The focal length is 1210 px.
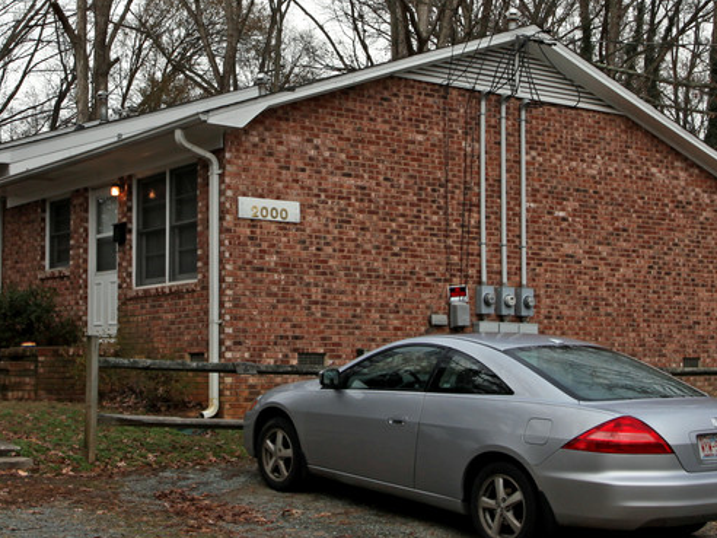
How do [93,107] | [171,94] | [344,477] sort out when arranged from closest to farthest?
1. [344,477]
2. [93,107]
3. [171,94]

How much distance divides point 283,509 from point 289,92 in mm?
7224

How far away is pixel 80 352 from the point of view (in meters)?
15.8

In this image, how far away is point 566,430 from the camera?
24.0ft

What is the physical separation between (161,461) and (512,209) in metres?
7.86

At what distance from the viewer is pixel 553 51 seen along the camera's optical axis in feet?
57.8

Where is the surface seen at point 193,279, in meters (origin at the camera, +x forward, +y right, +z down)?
(15.28, -2.10, 0.13)

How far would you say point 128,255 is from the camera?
1635 cm

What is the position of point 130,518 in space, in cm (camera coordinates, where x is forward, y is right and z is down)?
(842, -159, 173)

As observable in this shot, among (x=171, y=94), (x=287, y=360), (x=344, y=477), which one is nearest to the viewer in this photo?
(x=344, y=477)

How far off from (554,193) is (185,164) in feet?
18.3

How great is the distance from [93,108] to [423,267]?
45.8 feet

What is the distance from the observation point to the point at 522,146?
57.2ft

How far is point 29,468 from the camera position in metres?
10.2

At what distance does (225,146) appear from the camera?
47.8 feet

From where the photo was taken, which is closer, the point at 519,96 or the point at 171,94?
the point at 519,96

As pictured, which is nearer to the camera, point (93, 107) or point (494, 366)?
point (494, 366)

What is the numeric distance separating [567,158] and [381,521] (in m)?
10.5

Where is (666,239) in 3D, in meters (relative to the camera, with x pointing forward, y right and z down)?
(19.11, 4.69, -0.46)

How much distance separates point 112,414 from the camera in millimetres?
11064

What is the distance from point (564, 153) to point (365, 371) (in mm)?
9712

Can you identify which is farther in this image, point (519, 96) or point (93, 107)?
point (93, 107)

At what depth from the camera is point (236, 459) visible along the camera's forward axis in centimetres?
1134
